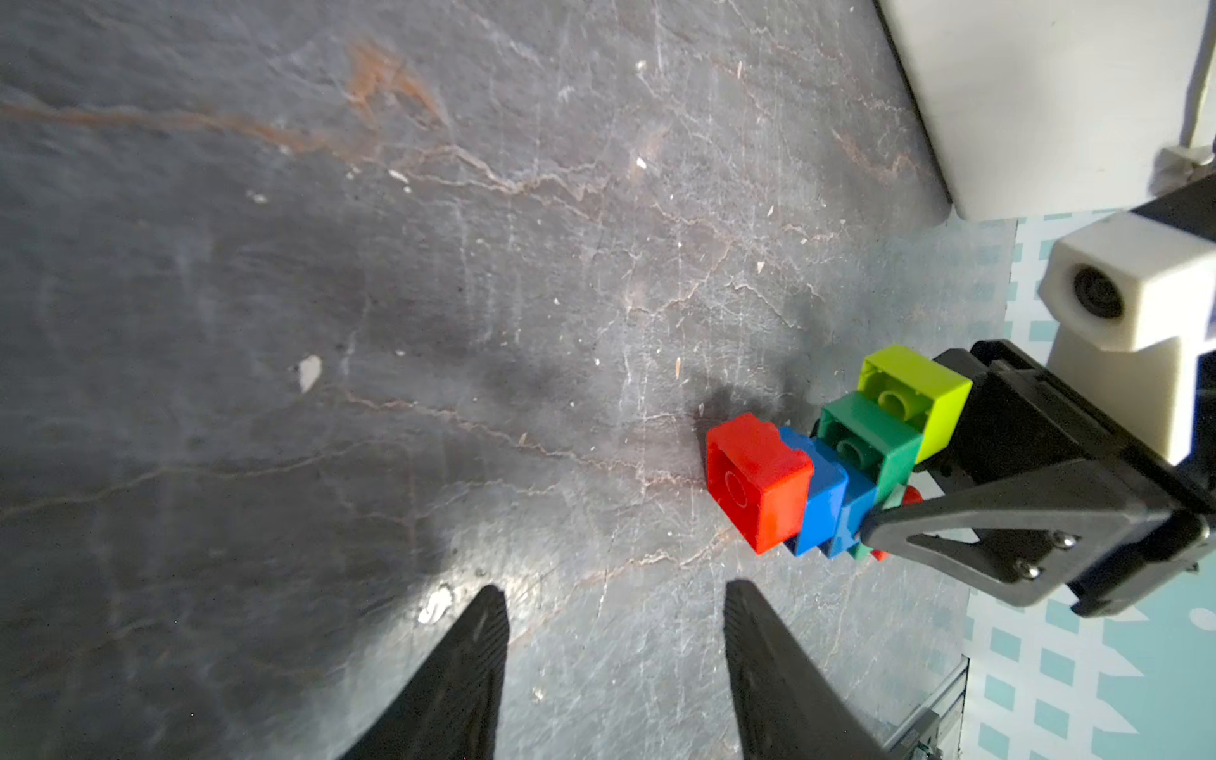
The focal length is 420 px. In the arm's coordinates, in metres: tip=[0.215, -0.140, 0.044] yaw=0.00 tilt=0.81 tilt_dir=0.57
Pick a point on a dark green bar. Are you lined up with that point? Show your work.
Dark green bar: pixel (868, 441)
Going straight down, the gripper lands at: (533, 553)
Gap right in the image ≈ 0.125 m
Gap up in the image ≈ 0.019 m
Image right, in the arm's axes = (cos(yaw), sin(yaw)) = (cos(0.00), sin(0.00)) = (1.000, 0.000)
Image up, in the arm's axes = (-sin(yaw), cos(yaw)) = (0.000, 1.000)
Move = gap right × image right + gap up × image up = 0.125 × (1.000, 0.000) + 0.019 × (0.000, 1.000) = (0.125, 0.019) m
Goal = tip + move = (0.215, -0.140) + (0.125, 0.019) = (0.340, -0.121) m
Length of the move = √(0.125² + 0.019²) = 0.126 m
Lined up (within 0.02 m)? 0.126 ≥ 0.02, so no
